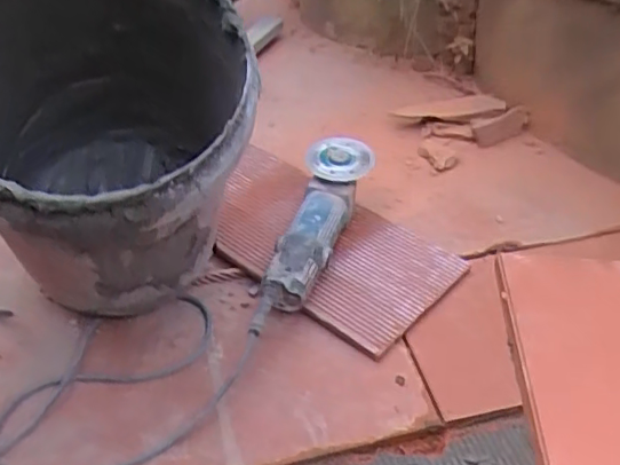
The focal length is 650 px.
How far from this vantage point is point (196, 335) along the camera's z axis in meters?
0.81

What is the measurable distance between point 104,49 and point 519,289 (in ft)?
2.09

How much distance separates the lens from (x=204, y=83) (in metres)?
0.76

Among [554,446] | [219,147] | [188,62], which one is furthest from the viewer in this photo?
[188,62]

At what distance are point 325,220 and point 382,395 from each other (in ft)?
0.83

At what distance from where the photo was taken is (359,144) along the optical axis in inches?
36.32

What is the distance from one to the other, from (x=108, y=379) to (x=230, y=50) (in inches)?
15.80

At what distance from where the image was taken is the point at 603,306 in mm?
354

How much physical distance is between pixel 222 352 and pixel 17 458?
0.796 ft

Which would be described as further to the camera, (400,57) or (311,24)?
(311,24)

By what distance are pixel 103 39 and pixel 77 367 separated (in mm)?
400

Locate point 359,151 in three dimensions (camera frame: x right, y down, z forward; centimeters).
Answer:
(7.1, -11.5, 92.3)

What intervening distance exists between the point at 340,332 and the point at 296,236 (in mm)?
134

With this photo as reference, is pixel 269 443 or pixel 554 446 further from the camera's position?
pixel 269 443

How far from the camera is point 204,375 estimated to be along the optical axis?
2.468 feet

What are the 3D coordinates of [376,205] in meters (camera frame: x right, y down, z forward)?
(0.105, -0.042, 1.019)

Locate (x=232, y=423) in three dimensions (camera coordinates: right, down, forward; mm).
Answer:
(-83, 205, 700)

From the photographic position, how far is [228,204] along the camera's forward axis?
1.00 m

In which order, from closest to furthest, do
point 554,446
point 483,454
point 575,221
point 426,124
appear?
1. point 554,446
2. point 483,454
3. point 575,221
4. point 426,124

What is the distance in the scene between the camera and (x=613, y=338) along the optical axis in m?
0.34

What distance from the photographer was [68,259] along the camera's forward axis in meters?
0.63

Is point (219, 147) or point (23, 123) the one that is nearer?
point (219, 147)

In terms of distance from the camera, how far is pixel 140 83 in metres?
0.84
